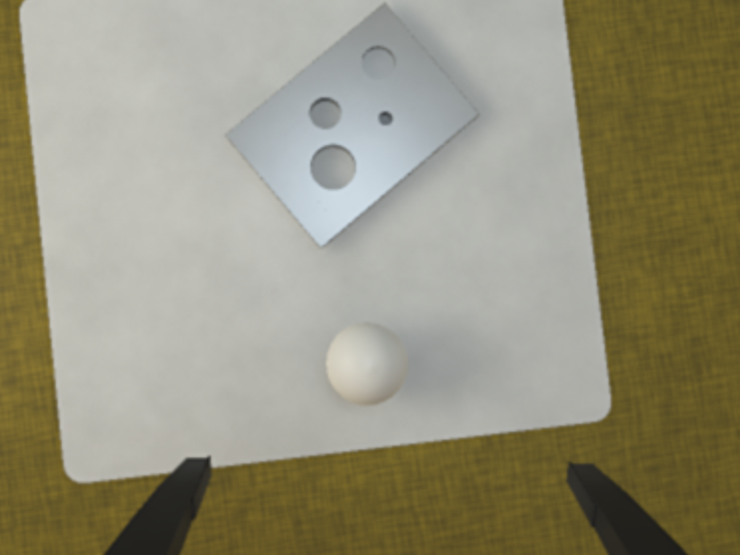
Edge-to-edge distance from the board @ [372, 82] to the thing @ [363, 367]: 4.5 centimeters
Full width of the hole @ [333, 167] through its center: 2.5 centimeters
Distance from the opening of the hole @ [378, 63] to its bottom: 0.4 centimeters
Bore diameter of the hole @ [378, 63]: 1.9 centimeters
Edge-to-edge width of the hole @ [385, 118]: 0.8 centimeters
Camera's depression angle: 86°
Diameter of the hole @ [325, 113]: 1.8 centimeters
